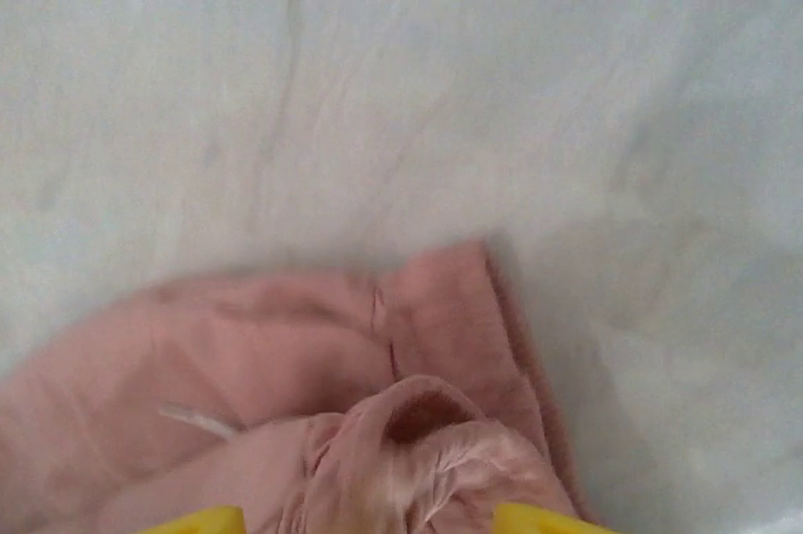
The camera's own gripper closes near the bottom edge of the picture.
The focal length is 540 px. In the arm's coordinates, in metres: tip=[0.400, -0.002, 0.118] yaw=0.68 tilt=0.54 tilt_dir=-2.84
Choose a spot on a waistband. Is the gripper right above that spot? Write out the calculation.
Waistband: pixel (380, 452)
Going straight down, the gripper lands at: (505, 374)
Error right in the image ≈ -0.020 m
Error up in the image ≈ -0.011 m
Image right, in the arm's axes = (cos(yaw), sin(yaw)) = (cos(0.68), sin(0.68)) = (0.778, 0.629)
Image up, in the arm's axes = (-sin(yaw), cos(yaw)) = (-0.629, 0.778)
Move = error right × image right + error up × image up = -0.020 × (0.778, 0.629) + (-0.011) × (-0.629, 0.778) = (-0.009, -0.021) m
New position = tip + move = (0.400, -0.002) + (-0.009, -0.021) = (0.391, -0.023) m
Distance to move = √((-0.009)² + (-0.021)²) = 0.023 m
Lined up (within 0.02 m)? 0.023 ≥ 0.02, so no
